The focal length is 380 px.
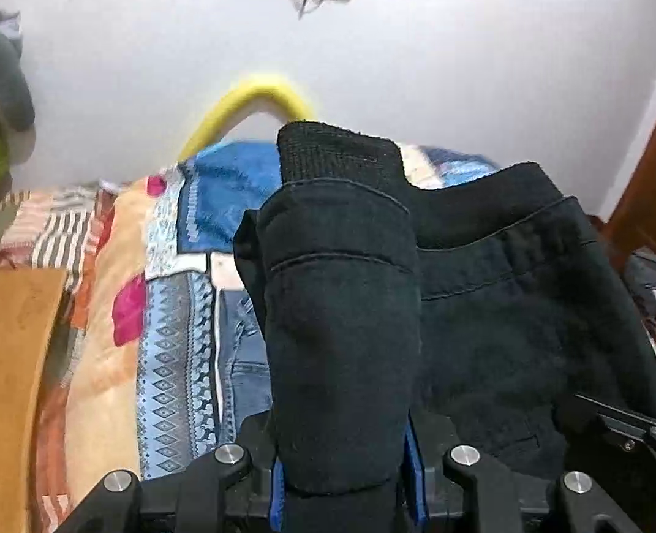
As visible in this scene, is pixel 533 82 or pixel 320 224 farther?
pixel 533 82

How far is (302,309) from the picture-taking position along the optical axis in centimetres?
8.6

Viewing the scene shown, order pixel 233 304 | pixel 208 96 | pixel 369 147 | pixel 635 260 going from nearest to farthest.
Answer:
pixel 369 147, pixel 233 304, pixel 208 96, pixel 635 260

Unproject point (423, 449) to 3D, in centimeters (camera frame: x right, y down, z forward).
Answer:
(2.2, 4.3, 8.0)

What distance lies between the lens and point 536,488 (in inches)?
2.48

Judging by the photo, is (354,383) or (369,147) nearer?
(354,383)

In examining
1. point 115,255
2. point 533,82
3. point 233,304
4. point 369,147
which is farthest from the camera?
point 533,82

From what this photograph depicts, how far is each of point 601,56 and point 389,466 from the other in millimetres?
2063

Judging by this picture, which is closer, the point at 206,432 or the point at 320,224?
the point at 320,224

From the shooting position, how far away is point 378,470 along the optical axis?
0.08 meters

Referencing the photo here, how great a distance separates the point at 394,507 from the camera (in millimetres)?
78

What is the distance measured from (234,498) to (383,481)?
35 mm

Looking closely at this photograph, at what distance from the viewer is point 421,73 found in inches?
49.36

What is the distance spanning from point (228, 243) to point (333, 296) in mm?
420

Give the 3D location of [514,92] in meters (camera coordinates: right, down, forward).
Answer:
(0.787, -0.767, 1.360)

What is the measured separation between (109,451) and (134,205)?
1.371 feet

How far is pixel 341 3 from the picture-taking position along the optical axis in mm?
1027

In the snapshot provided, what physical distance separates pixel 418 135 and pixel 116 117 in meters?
1.15

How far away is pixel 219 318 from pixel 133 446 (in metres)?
0.17

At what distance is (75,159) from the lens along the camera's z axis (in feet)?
3.72

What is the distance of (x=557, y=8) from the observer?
1.09m

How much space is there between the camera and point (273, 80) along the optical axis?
1172 millimetres

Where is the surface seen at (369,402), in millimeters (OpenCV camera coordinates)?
(9, 31, 82)
